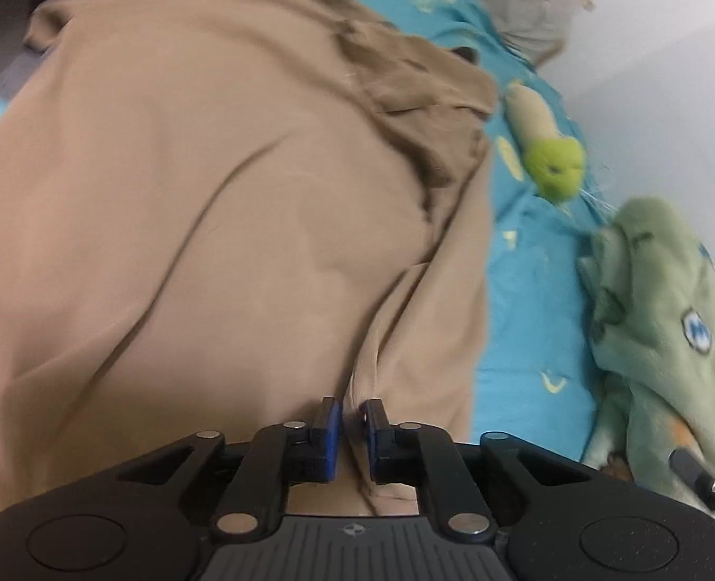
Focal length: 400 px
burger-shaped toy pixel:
Not visible.
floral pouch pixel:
Not in view.
camera depth of the turquoise patterned bed sheet located at (525, 316):
329 millimetres.
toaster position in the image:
Can't see any toaster.
